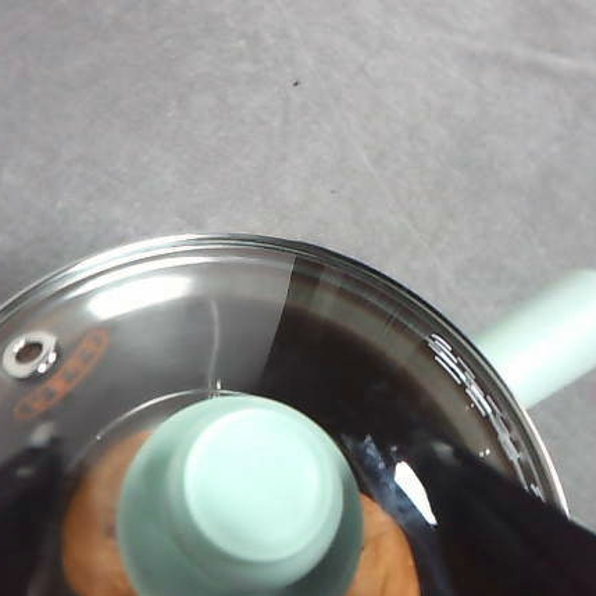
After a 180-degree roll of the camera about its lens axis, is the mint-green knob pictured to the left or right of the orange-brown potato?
Right
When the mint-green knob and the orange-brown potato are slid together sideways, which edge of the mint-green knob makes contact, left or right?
Right
